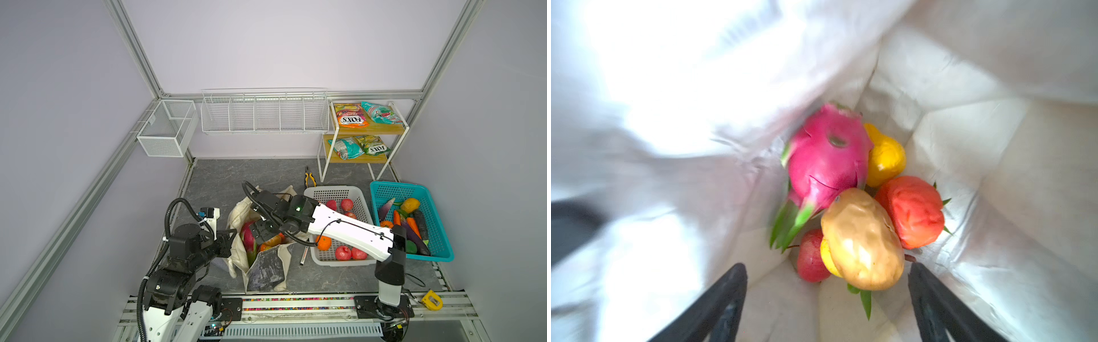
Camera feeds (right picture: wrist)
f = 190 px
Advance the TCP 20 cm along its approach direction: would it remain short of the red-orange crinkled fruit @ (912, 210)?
nope
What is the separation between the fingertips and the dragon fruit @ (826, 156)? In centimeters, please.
approx. 9.7 cm
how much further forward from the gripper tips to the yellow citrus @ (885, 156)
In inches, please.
approx. 5.4 in
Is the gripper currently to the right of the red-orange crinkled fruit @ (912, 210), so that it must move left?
nope
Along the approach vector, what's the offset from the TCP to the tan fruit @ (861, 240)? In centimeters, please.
approx. 4.8 cm
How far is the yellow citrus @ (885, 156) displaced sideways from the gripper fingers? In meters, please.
right by 0.069 m
